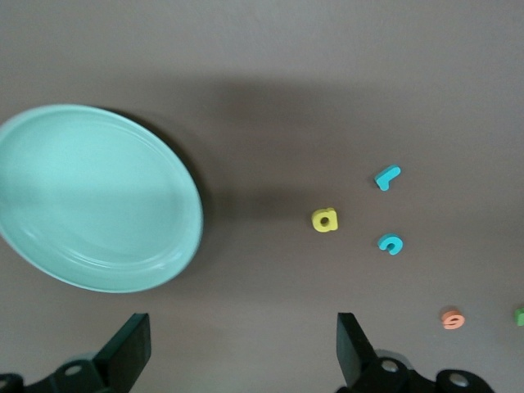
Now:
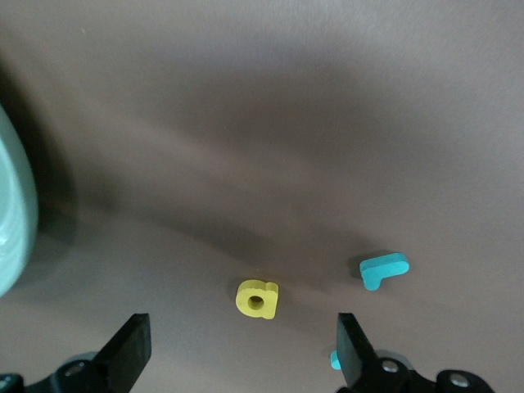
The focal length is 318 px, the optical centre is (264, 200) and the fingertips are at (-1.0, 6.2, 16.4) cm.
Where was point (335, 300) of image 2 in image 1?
[368, 203]
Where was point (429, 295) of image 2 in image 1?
[419, 183]
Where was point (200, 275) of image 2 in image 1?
[288, 217]
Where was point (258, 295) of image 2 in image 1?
[324, 216]
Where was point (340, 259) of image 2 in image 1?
[362, 178]
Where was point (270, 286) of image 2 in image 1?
[329, 209]
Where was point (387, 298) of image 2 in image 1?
[396, 191]
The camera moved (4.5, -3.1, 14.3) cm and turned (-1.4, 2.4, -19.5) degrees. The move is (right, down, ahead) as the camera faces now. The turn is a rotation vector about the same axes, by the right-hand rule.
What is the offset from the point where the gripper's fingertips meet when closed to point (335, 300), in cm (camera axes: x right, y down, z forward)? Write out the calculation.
In image 1: (368, 203)
Lens distortion: small
With the camera's turn undone = (368, 203) rotated by (1.4, -2.4, 19.5) degrees = (348, 227)
Shift in y = 227 - 300 = -73 px
Pixels from centre = 227 - 200 = 27 px
Depth = (focal length * move down - pixels from centre * move ahead) / shift = (318 * (-3.1) - 27 * 14.3) / (-73) = (-985.8 - 386.1) / (-73) = -1371.9 / (-73) = 18.8 cm
Right of the camera = (x - centre x) * depth / focal length = (335 - 264) * 18.8 / 318 = 4.2 cm
Down from the camera = (y - centre y) * depth / focal length = (300 - 200) * 18.8 / 318 = 5.9 cm
Offset = (right, down, depth) - fingertips = (4.2, 5.9, 18.8) - (-1.0, 6.2, 16.4) = (5.2, -0.3, 2.4) cm
Would the fingertips close on that exact spot? no
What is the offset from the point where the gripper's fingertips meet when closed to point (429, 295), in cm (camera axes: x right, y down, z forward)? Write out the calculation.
In image 1: (419, 183)
Lens distortion: small
With the camera's turn undone = (419, 183) rotated by (1.4, -2.4, 19.5) degrees = (401, 225)
Shift in y = 225 - 295 = -70 px
Pixels from centre = 225 - 200 = 25 px
Depth = (focal length * move down - pixels from centre * move ahead) / shift = (318 * (-3.1) - 25 * 14.3) / (-70) = (-985.8 - 357.5) / (-70) = -1343.3 / (-70) = 19.2 cm
Right of the camera = (x - centre x) * depth / focal length = (429 - 264) * 19.2 / 318 = 10.0 cm
Down from the camera = (y - centre y) * depth / focal length = (295 - 200) * 19.2 / 318 = 5.7 cm
Offset = (right, down, depth) - fingertips = (10.0, 5.7, 19.2) - (-1.0, 6.2, 16.4) = (11.0, -0.5, 2.8) cm
Would the fingertips close on that exact spot? no
